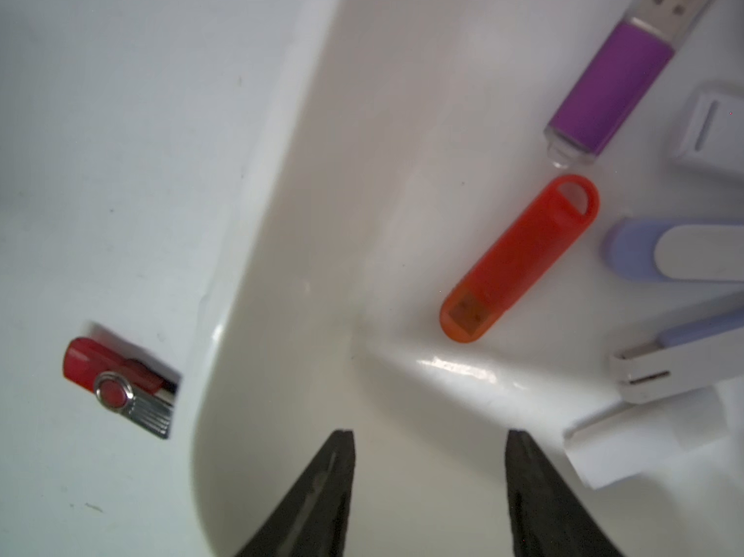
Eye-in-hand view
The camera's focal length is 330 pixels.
Looking through the wrist camera, do I go up or down to face the red swivel drive at pixel [559, 213] head-on?
up

can u tell if the purple usb flash drive at pixel [644, 39] is left or right of gripper
right

In the wrist cam, what up/down offset separates the end effector's pointing axis from the purple usb flash drive at pixel [644, 39] (cm)?
up: 10 centimeters

Operator question: is the red swivel drive at pixel [559, 213] to the gripper's left in this view?
nope

remaining fingertip advance to the red swivel drive at pixel [559, 213] (cm)?
4 centimeters

Tell me the along-axis distance from the gripper's tips to the purple usb flash drive at pixel [644, 39]. Use cm.
5 centimeters

